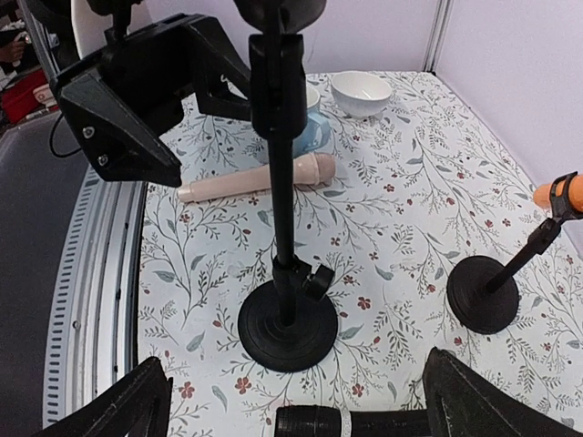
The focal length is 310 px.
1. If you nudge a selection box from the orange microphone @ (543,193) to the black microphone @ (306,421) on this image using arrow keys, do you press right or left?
left
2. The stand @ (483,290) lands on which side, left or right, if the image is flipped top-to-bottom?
right
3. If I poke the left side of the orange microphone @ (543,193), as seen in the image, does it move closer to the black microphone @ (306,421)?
no
